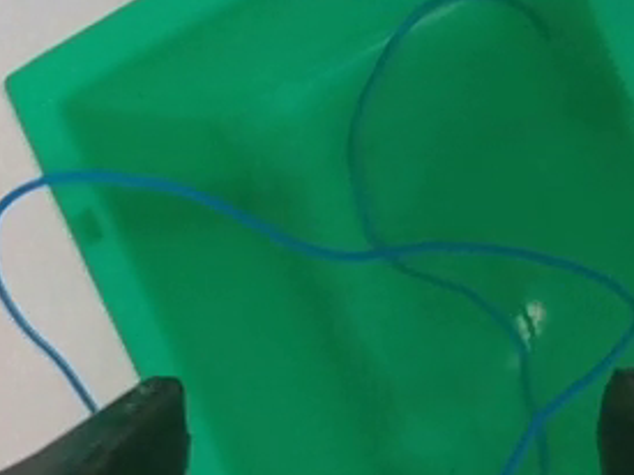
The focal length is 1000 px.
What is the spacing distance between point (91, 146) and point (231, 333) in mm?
51

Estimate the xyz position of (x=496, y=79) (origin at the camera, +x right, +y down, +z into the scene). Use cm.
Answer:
(4.6, -4.0, 25.2)

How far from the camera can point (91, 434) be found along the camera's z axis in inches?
4.65

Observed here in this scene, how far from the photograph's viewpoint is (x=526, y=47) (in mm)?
249

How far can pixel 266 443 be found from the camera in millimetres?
215

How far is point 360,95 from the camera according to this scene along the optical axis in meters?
0.26

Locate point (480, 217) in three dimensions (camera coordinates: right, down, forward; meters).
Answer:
(0.043, -0.005, 0.256)

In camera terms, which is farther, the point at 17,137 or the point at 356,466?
the point at 17,137

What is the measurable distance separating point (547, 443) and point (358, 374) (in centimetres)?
5.3

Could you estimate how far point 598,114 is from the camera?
0.24 m

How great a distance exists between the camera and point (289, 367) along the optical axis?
9.52 inches

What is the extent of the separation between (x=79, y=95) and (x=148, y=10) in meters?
0.02

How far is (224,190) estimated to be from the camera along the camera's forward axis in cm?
25.4

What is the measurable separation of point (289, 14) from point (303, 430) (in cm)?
9.4

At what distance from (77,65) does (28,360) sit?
13.1cm

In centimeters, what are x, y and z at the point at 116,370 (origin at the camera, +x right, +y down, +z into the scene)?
(-5.8, 3.9, 29.6)

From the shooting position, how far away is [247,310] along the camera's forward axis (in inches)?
9.26

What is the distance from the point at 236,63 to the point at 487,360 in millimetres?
99

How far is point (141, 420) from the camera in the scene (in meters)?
0.12
